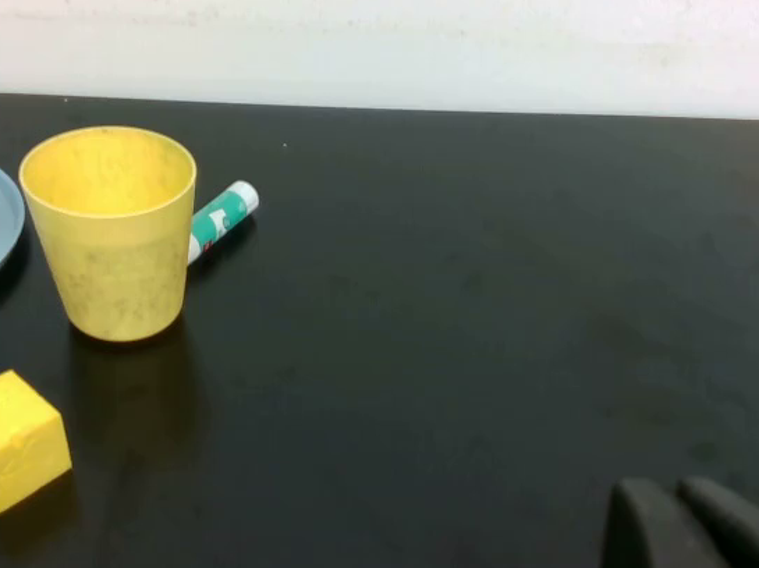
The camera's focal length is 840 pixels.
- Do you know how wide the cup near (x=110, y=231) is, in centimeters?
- About 6.5 centimeters.
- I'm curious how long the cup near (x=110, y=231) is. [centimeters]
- About 10.2 centimeters.
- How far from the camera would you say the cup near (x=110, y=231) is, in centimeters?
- About 35.5 centimeters.
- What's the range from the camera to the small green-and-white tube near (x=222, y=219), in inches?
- About 18.5 inches.
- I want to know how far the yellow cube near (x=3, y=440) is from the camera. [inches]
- About 12.4 inches.
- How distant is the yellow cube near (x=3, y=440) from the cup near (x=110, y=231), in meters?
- About 0.096 meters.
